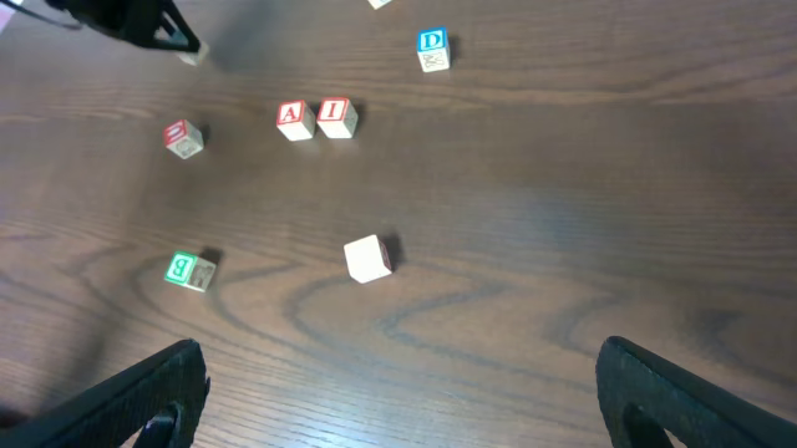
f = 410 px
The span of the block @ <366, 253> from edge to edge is 0.035 meters.
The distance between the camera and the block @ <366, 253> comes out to 0.348 meters.
